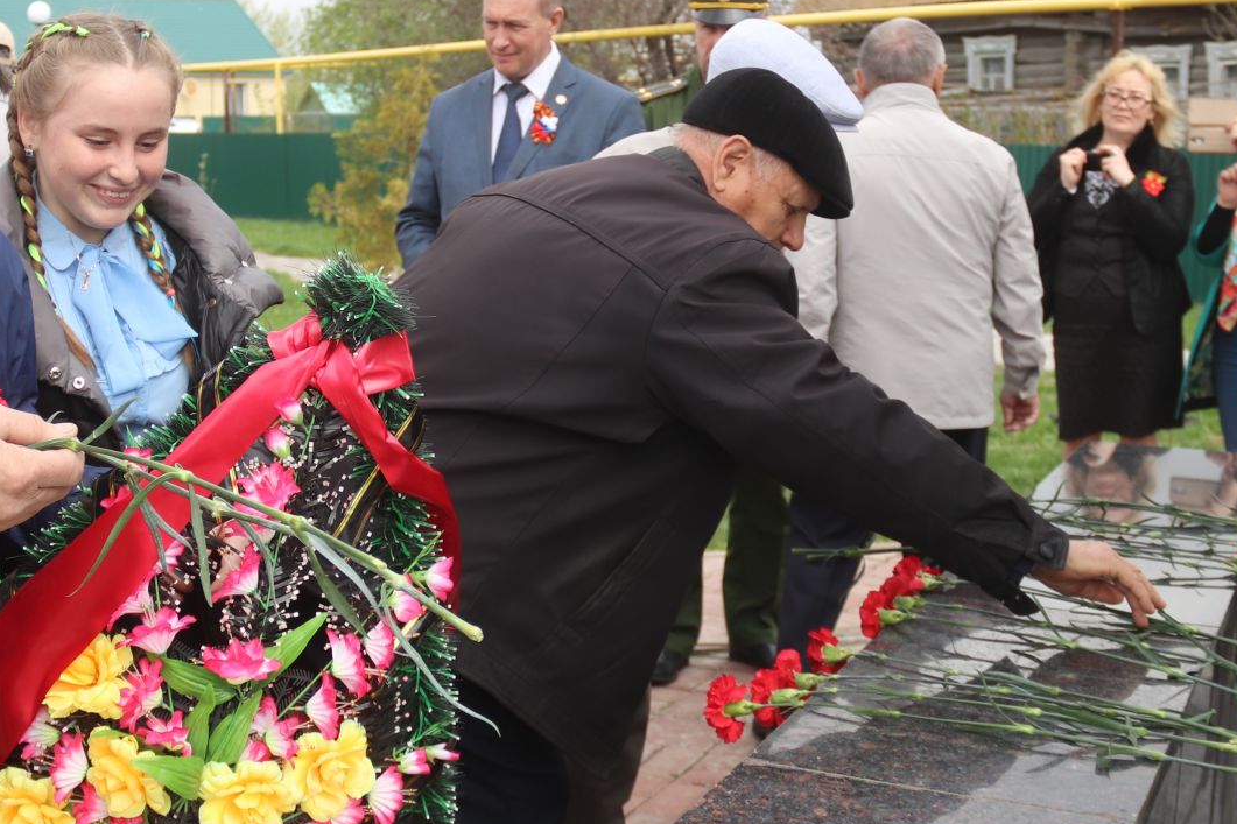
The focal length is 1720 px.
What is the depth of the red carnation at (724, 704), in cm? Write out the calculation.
Opposite edges: (727, 673), (727, 743)
Real size ≈ 12.3 cm
Size in the image = 743 - 673 = 70 px
Depth = focal length * real size / size in the image = 1720 * 12.3 / 70 = 302.2 cm
